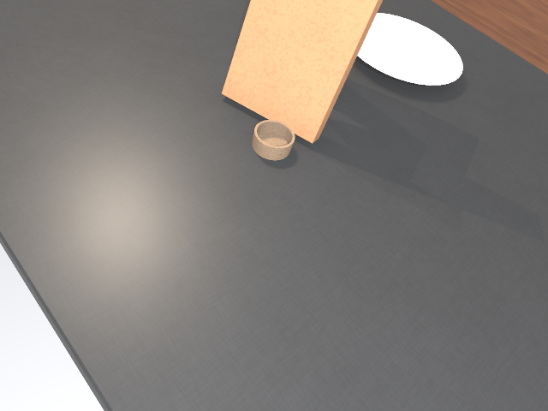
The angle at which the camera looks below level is 49 degrees.
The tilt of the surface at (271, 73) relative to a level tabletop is 73 degrees.
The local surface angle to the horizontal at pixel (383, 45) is 0 degrees.
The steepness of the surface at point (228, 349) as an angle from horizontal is 0 degrees.
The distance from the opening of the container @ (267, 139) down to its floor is 15 millimeters.
